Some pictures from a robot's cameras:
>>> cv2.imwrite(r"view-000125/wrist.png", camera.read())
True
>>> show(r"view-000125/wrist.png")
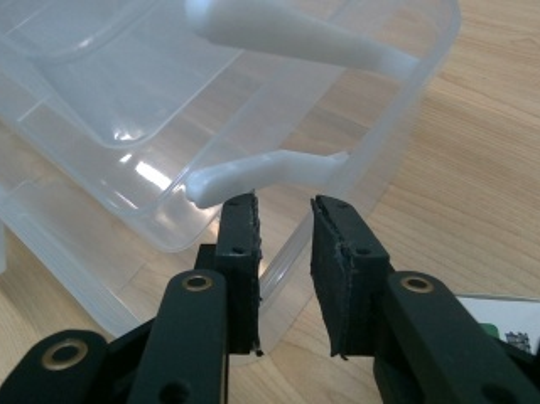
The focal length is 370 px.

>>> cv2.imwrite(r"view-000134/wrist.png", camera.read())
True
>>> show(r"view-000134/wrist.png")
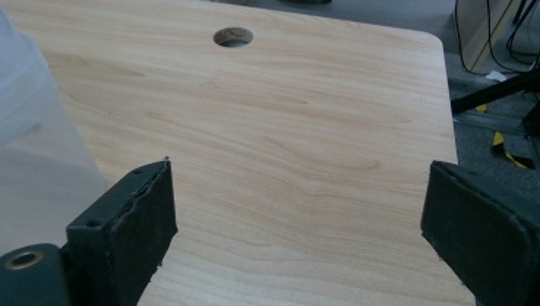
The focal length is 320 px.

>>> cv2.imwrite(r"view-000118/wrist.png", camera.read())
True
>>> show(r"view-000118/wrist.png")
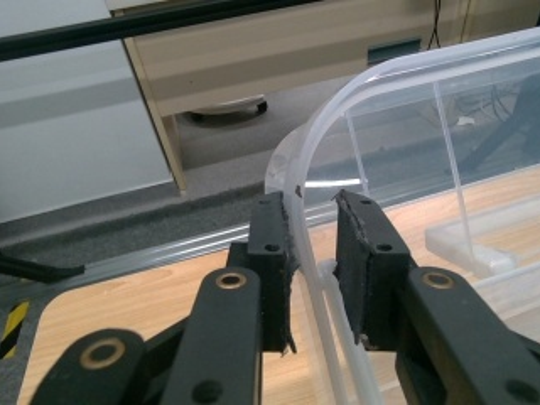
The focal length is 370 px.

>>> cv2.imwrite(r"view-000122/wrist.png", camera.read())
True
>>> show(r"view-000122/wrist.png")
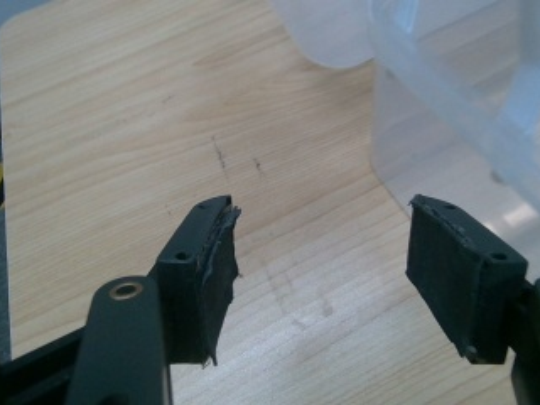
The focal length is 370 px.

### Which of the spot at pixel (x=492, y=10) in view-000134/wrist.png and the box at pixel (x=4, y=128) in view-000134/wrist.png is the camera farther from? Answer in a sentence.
The spot at pixel (x=492, y=10) in view-000134/wrist.png is the more distant one.

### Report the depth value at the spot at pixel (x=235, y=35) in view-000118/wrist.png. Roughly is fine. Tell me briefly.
Roughly 1191 mm from the viewpoint.

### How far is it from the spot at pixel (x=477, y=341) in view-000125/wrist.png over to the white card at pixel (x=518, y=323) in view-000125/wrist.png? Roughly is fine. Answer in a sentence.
It comes to 156 mm.

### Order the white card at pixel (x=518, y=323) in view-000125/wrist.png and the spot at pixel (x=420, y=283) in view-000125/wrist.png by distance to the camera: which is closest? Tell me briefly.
The spot at pixel (x=420, y=283) in view-000125/wrist.png, it seems.

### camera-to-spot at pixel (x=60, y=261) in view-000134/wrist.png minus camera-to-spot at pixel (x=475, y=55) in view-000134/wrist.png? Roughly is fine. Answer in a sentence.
Depth difference is -1266 mm.

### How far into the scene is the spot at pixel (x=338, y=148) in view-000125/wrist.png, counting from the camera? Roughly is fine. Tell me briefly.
Roughly 254 mm from the viewpoint.

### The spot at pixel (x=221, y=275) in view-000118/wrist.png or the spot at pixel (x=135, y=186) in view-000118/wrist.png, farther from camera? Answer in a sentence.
The spot at pixel (x=135, y=186) in view-000118/wrist.png is farther.

